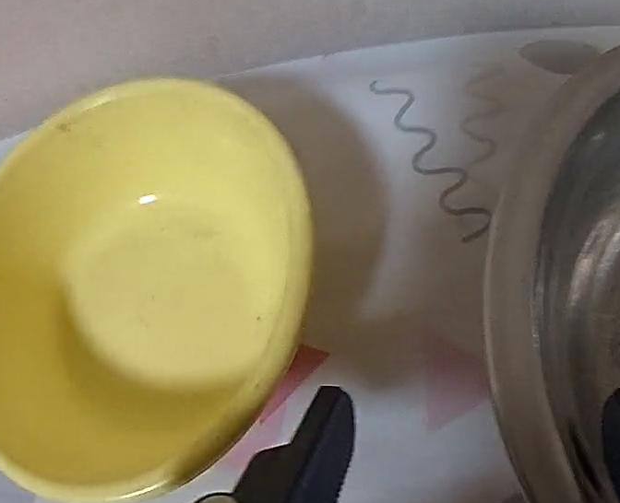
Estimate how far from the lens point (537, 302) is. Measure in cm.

Maybe 10.3 centimeters.

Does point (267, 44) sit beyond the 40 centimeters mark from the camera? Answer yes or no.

no

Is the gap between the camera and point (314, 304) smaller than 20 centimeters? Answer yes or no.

yes

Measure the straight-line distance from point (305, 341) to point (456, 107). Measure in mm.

Straight line: 91 millimeters.

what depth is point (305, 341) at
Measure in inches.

It's 6.1 inches away.

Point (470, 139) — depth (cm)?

That's 17.3 centimeters.

